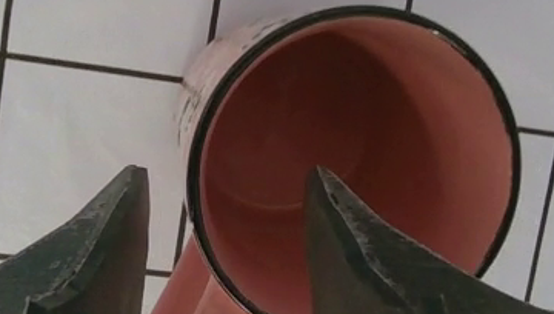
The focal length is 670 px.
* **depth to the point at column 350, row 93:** 0.269 m.
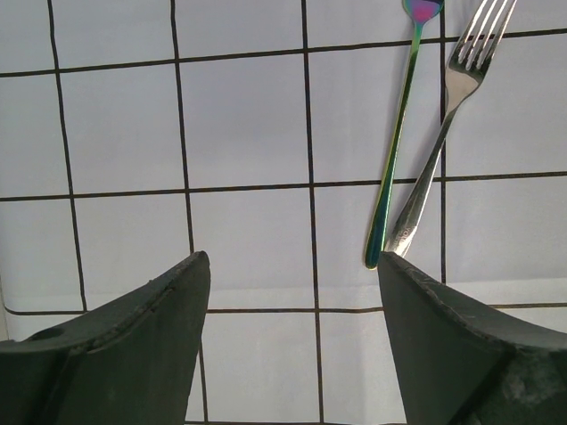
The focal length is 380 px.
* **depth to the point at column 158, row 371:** 0.094 m.
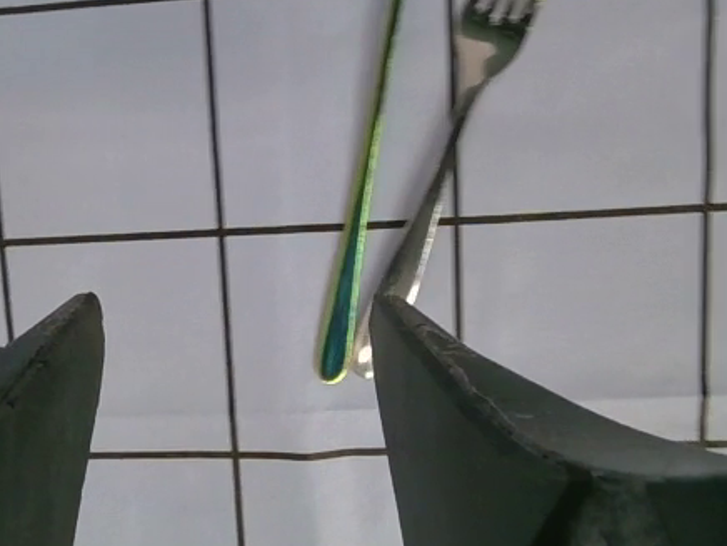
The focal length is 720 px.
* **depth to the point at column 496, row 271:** 0.260 m.
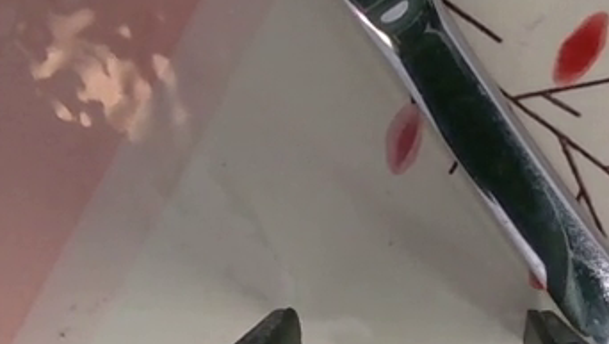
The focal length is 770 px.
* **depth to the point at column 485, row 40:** 0.131 m.
